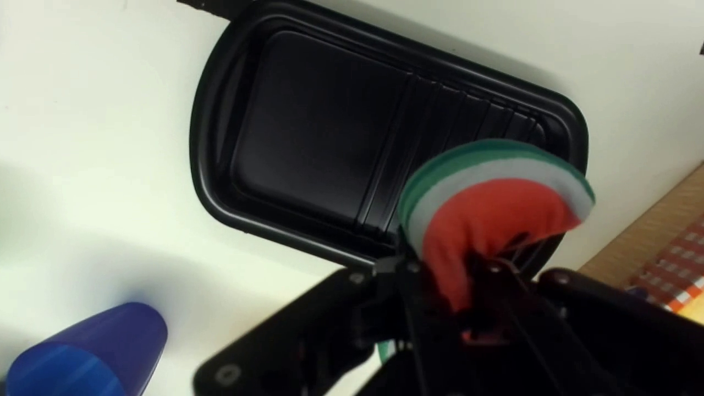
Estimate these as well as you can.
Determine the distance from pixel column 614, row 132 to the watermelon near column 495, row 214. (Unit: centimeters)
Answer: approximately 20.6 cm
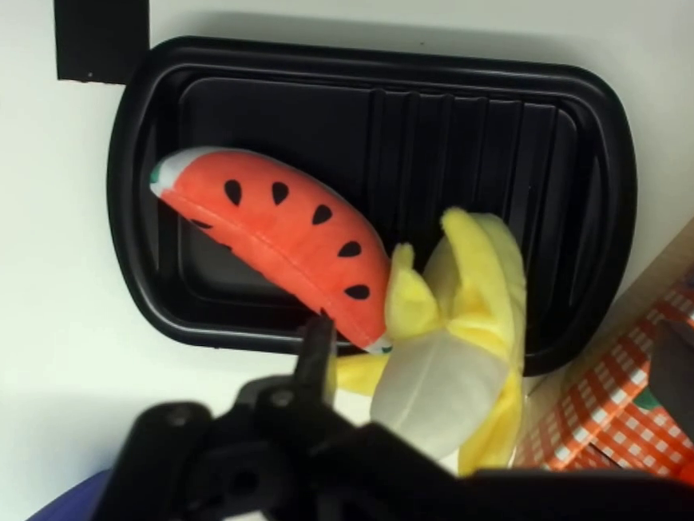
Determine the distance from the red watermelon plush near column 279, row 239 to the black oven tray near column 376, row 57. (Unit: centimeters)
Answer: approximately 9.9 cm
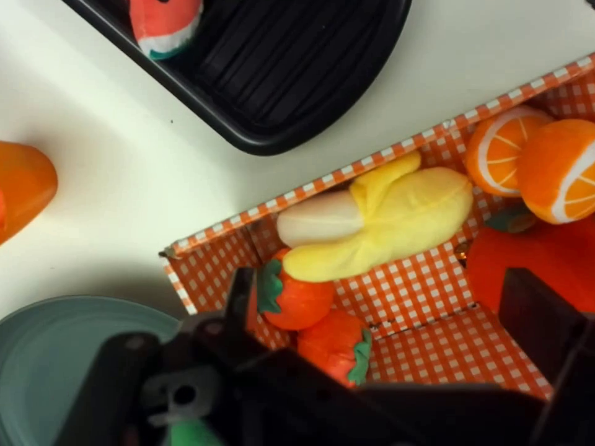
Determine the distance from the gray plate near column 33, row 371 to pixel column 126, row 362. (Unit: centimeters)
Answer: approximately 35.1 cm
